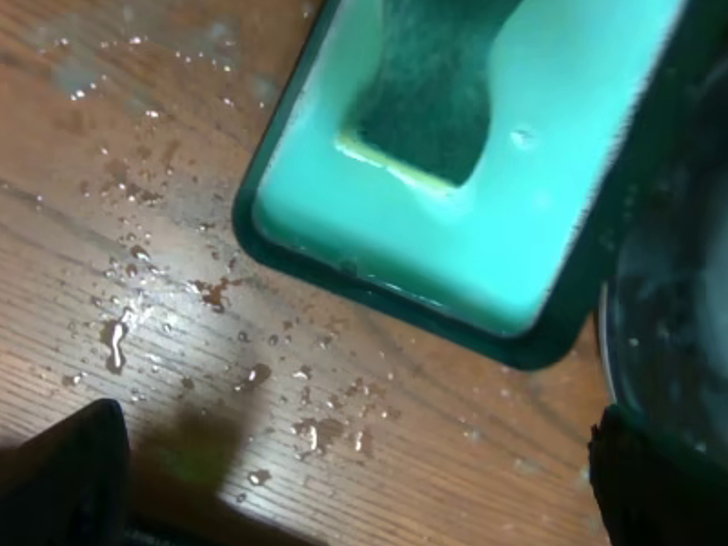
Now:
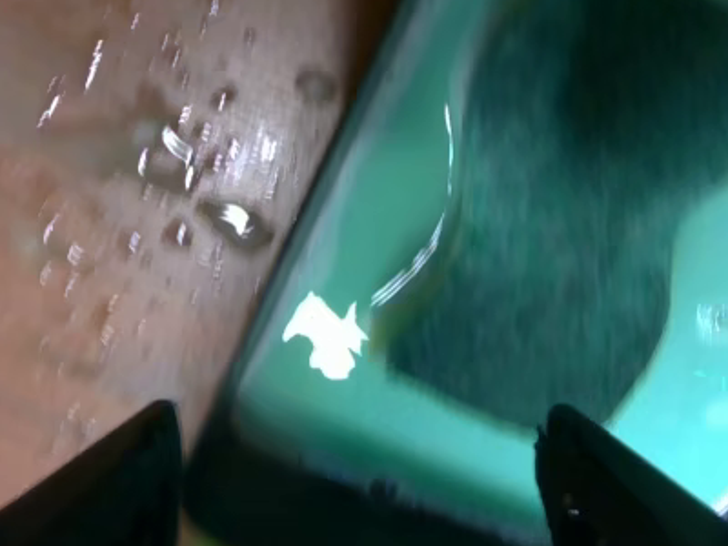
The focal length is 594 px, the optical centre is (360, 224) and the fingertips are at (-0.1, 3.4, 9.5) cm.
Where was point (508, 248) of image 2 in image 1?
[408, 63]
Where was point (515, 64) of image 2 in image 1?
out of view
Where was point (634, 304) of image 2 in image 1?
[472, 97]
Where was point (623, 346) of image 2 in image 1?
[472, 122]
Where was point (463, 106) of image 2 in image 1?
out of view
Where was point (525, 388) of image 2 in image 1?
[425, 133]
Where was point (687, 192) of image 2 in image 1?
[485, 36]
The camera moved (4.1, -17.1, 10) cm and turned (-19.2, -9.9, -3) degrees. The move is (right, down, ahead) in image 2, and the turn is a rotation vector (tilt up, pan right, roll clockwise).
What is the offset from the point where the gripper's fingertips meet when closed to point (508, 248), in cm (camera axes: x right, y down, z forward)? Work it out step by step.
In image 1: (408, 63)
Lens distortion: small
With the camera's turn undone = (408, 63) rotated by (19.2, 9.9, 3) degrees = (549, -187)
Shift in y = -187 − 248 = -435 px
Pixels from centre = -187 − 224 = -411 px
Depth = (focal length × move down − pixels from centre × move ahead) ÷ shift = (594 × (-17.1) − (-411) × 10) ÷ (-435) = (-10157.4 − (-4110)) ÷ (-435) = -6047.4 ÷ (-435) = 13.9 cm
Right of the camera = (x − centre x) × depth ÷ focal length = (508 − 360) × 13.9 ÷ 594 = 3.5 cm
Down from the camera = (y − centre y) × depth ÷ focal length = (248 − 224) × 13.9 ÷ 594 = 0.6 cm
Offset = (right, down, depth) − fingertips = (3.5, 0.6, 13.9) − (-0.1, 3.4, 9.5) = (3.6, -2.8, 4.4) cm
Would the fingertips close on that exact spot? no
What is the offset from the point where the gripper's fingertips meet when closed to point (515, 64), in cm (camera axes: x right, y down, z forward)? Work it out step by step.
In image 1: out of view, so can't triangulate
Depth by eye ≈ 12.6 cm
Right of the camera = (x − centre x) × depth ÷ focal length = (515 − 360) × 12.6 ÷ 594 = 3.3 cm
Down from the camera = (y − centre y) × depth ÷ focal length = (64 − 224) × 12.6 ÷ 594 = -3.4 cm
Offset = (right, down, depth) − fingertips = (3.3, -3.4, 12.6) − (-0.1, 3.4, 9.5) = (3.4, -6.8, 3.1) cm
Would the fingertips close on that exact spot? no
